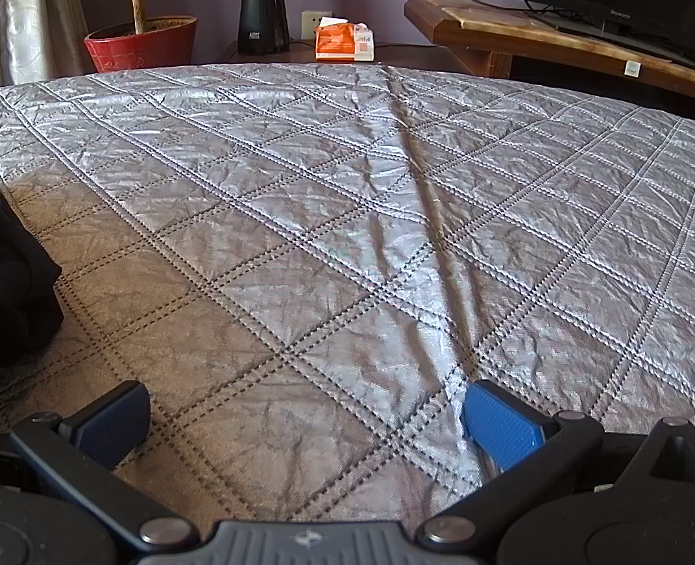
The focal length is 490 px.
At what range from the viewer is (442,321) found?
0.174 metres

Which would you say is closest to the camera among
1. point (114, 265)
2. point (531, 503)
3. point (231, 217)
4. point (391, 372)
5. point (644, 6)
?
point (531, 503)

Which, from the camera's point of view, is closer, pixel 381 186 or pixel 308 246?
pixel 308 246

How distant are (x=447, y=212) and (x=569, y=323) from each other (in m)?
0.085

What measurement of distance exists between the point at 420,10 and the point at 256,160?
0.920m

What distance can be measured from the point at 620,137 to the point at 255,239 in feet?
1.092

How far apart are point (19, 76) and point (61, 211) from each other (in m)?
0.990

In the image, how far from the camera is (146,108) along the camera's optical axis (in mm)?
346

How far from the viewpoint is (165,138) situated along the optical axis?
29.6 cm

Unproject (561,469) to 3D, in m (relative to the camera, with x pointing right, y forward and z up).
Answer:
(0.038, 0.073, -0.032)

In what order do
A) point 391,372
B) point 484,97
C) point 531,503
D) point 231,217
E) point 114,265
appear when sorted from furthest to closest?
point 484,97, point 231,217, point 114,265, point 391,372, point 531,503

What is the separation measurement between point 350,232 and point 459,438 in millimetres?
109

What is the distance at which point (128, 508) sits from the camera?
6.0 centimetres

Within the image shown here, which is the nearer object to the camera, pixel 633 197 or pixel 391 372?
pixel 391 372

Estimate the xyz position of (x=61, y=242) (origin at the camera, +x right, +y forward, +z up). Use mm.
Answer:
(-138, 203, 19)

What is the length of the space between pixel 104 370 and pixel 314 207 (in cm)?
12.6

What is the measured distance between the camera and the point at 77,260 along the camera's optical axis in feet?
0.637

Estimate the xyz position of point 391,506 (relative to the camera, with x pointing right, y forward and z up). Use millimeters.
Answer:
(13, 123, -62)

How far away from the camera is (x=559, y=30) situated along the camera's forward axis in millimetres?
867

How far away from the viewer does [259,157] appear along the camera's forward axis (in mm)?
273

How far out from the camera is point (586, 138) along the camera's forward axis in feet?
1.111

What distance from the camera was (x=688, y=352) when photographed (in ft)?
0.593
